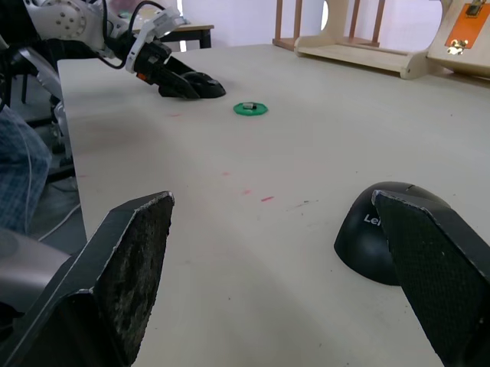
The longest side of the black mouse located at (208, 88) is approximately 0.057 meters.
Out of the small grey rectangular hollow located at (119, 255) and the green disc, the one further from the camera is the green disc.
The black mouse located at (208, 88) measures 0.032 meters across.
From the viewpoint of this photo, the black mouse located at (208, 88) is 0.468 meters away.
